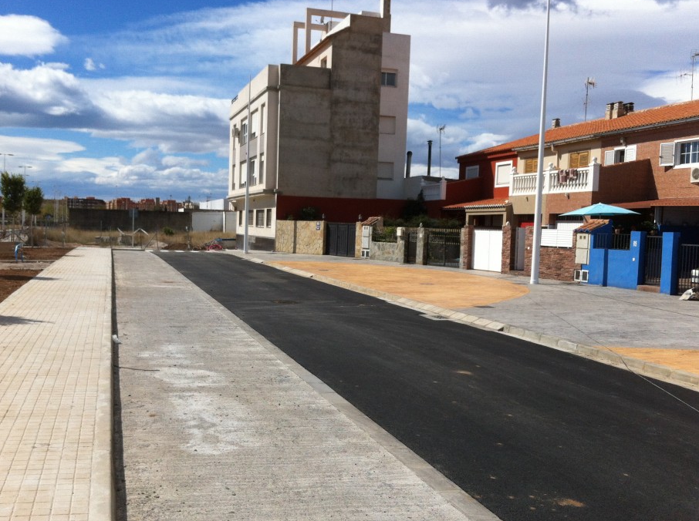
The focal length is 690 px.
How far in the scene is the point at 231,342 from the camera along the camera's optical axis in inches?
416

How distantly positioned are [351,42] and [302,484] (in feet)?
145

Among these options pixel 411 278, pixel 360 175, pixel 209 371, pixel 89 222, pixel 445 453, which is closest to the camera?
pixel 445 453

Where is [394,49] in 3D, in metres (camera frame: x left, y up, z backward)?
(-3.13, 14.65, -48.06)

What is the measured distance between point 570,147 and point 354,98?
17927 mm

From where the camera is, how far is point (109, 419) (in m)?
5.93

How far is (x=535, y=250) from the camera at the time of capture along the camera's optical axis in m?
22.6

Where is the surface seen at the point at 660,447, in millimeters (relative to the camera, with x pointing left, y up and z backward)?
(-2883, -1734, -6405)

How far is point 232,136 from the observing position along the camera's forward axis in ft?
201

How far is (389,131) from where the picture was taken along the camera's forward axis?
49306 mm

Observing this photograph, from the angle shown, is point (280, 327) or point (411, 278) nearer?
point (280, 327)

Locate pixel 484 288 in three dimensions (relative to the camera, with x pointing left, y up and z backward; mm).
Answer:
(-4167, -869, -21249)

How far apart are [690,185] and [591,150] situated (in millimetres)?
5994

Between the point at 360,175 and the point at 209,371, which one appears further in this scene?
the point at 360,175

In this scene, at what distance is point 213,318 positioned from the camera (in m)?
13.1

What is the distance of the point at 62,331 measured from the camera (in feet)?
34.4

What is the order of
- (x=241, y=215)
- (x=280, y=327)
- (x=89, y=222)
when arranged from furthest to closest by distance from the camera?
1. (x=89, y=222)
2. (x=241, y=215)
3. (x=280, y=327)

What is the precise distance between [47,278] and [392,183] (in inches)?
1292

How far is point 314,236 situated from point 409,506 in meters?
37.2

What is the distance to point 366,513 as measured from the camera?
4508 mm

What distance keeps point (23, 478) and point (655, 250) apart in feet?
65.2

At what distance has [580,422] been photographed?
708 cm

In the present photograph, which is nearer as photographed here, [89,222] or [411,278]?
[411,278]
